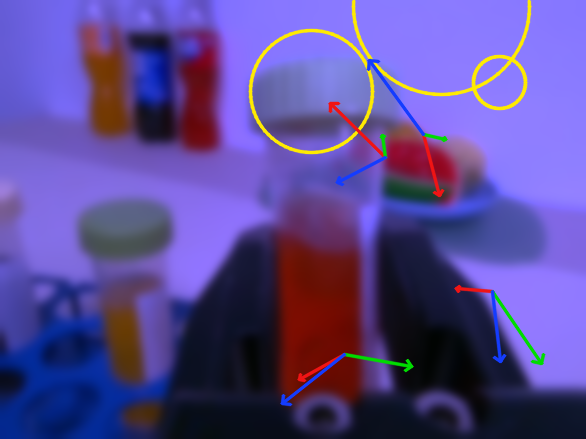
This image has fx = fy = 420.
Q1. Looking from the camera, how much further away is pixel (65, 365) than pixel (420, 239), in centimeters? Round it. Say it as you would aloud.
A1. Eleven centimetres

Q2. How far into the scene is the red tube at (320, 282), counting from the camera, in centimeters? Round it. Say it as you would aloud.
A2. Nine centimetres

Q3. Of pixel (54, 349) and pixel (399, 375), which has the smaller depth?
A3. Pixel (399, 375)

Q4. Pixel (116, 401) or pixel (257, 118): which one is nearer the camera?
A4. Pixel (257, 118)

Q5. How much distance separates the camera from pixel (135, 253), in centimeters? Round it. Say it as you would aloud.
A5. Fifteen centimetres

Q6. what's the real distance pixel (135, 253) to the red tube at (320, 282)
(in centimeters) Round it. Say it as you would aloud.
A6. Nine centimetres

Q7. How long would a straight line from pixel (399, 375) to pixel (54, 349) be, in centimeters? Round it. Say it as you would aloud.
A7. Nineteen centimetres

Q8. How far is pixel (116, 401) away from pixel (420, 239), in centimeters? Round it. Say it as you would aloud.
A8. Fifteen centimetres

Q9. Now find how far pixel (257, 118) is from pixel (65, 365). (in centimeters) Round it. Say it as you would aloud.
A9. Seventeen centimetres

